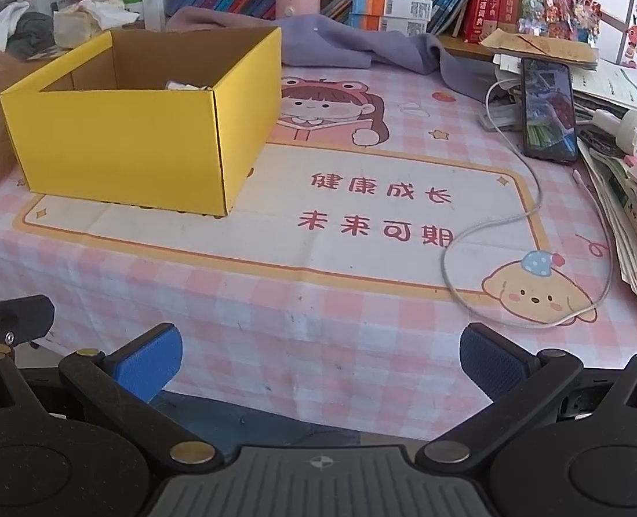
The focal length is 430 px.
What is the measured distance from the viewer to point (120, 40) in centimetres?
46.7

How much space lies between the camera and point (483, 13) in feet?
2.263

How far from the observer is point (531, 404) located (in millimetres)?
66

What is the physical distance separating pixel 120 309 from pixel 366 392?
0.216m

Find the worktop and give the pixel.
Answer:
(333, 303)

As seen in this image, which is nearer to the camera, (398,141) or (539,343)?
(539,343)

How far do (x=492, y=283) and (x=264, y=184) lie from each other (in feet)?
0.745

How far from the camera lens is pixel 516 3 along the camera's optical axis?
68.9 centimetres

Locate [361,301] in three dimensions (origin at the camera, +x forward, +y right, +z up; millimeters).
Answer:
(309, 31, -31)

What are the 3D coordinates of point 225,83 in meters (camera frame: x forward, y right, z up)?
(0.307, -0.072, 0.133)

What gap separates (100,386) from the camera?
0.070m

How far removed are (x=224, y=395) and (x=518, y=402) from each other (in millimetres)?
370

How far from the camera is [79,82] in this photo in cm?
42.7

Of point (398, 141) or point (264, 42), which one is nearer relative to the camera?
point (264, 42)

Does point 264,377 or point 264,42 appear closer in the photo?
point 264,377

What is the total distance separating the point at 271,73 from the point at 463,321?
0.326 metres

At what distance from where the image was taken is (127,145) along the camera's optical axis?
32.9cm

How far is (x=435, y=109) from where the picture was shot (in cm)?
56.3
